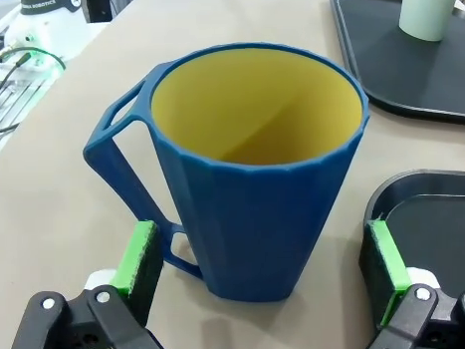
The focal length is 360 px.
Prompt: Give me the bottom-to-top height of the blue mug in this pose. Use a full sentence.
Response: The blue mug rises 4.7 in from the table.

